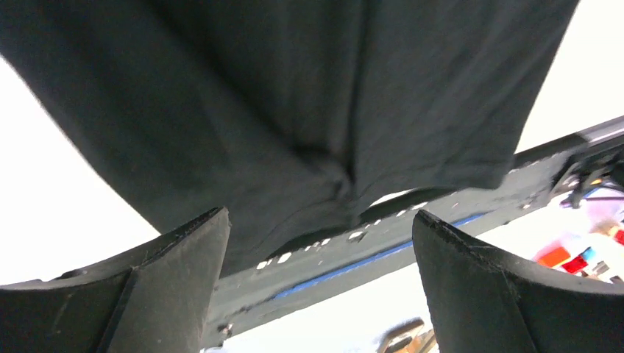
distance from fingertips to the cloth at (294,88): 0.06 metres
